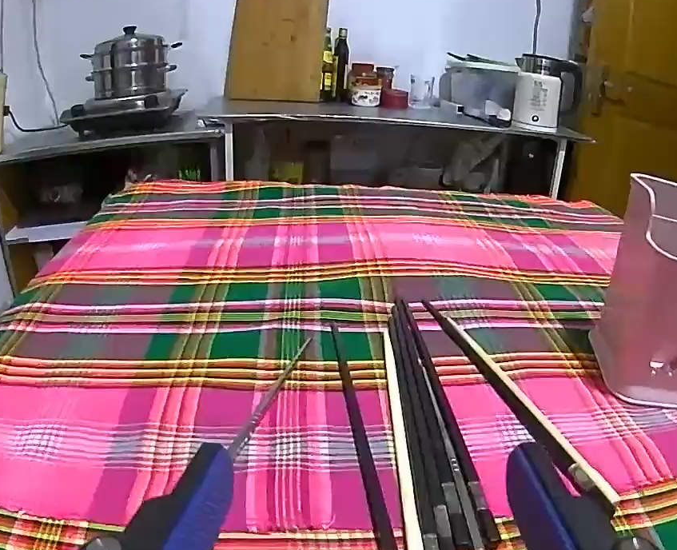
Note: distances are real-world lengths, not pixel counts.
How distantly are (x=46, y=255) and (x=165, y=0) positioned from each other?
3.105 feet

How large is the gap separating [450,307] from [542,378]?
106mm

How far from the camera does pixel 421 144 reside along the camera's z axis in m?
1.679

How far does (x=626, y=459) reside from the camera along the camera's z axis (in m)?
0.238

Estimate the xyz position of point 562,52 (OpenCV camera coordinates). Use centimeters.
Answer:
(87.2, -91.4, 168.3)

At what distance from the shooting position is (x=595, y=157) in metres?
1.501

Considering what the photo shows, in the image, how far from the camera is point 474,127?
4.302ft

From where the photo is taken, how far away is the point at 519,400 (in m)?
0.285

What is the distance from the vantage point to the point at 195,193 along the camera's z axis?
2.171 feet

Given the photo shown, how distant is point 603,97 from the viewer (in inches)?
55.61

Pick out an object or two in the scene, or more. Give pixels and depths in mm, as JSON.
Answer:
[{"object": "thin metal skewer", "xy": [249, 428], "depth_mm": 263}, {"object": "dark chopsticks", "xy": [437, 476], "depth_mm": 232}]

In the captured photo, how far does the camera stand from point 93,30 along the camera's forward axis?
143.4 centimetres

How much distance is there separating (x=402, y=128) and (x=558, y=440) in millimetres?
1523

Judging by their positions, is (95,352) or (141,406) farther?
(95,352)

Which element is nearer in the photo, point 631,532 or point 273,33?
point 631,532

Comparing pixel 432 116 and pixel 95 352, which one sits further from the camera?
pixel 432 116

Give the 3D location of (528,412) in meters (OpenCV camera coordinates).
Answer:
(0.115, 0.083, 0.275)

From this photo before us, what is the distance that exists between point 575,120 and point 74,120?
1540mm
